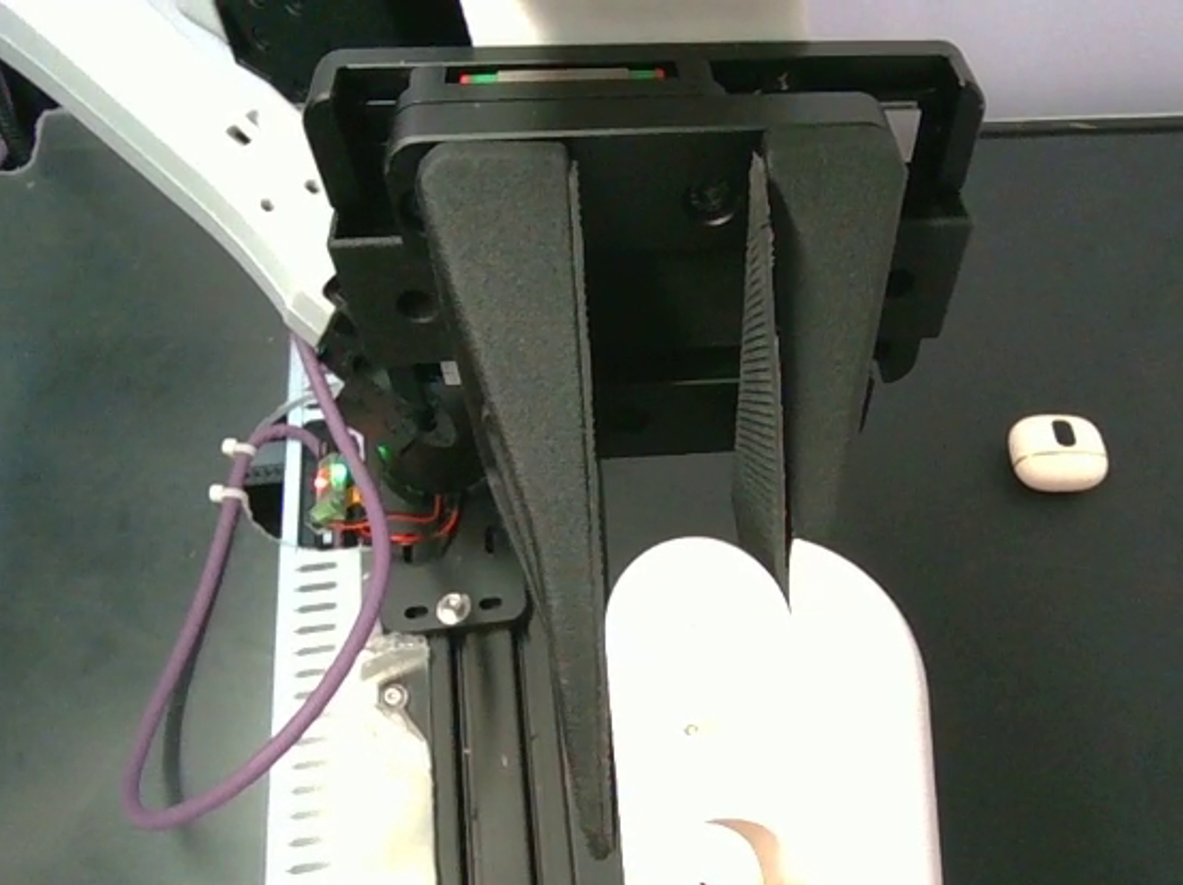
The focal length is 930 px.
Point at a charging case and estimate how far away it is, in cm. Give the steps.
Pixel: (773, 747)
Opposite edges: (616, 796), (932, 772)
Apparent span = √((932 - 616)² + (796 - 772)²) = 317 px
True span ≈ 3.8 cm
Distance = focal length · true span / apparent span = 930 · 3.8 / 317 = 11.1 cm
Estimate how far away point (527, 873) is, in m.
0.400
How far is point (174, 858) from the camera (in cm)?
39.0
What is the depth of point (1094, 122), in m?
0.698
